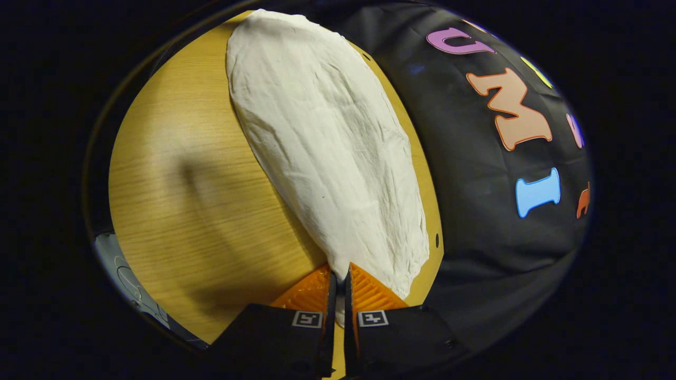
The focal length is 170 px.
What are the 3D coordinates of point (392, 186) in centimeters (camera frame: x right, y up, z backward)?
(7.0, 1.2, -21.5)

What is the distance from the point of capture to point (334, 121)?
6.96 inches

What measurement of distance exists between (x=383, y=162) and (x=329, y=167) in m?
0.092

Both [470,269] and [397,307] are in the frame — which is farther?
[470,269]

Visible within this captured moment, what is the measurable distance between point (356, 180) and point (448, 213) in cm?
61.9

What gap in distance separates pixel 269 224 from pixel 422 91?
78.2cm

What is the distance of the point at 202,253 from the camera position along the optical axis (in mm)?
70

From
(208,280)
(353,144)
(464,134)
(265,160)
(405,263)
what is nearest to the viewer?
(208,280)

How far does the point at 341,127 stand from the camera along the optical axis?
0.609 feet

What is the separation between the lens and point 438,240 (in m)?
0.536

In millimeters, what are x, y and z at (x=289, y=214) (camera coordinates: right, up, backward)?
(-37, -17, -122)

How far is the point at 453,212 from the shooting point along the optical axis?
58.2 centimetres

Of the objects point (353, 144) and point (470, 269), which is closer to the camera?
point (353, 144)

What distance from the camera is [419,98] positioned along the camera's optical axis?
55.4 cm

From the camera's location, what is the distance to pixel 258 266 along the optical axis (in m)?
0.094

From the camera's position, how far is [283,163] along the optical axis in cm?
11.7

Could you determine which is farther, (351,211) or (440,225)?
(440,225)

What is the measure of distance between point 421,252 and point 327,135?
0.322 meters

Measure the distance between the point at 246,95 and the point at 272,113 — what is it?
31 millimetres

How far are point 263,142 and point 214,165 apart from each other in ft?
0.135

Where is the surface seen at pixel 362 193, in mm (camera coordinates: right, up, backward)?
(26, 1, -186)

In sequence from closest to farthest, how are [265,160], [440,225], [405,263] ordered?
[265,160], [405,263], [440,225]

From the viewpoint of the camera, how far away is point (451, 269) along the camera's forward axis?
569 millimetres
